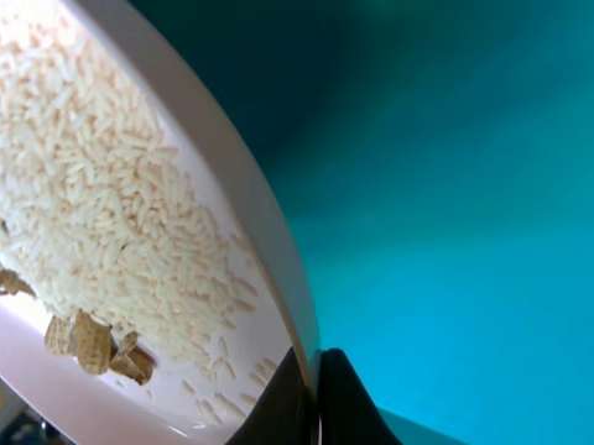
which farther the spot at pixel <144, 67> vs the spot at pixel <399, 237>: the spot at pixel <399, 237>
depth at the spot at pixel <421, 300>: 0.199 meters
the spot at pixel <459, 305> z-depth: 0.193 meters
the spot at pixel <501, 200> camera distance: 0.158 meters
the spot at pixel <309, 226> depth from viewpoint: 0.198 meters
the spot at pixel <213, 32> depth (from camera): 0.163 meters
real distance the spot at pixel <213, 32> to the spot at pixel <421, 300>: 0.155 meters
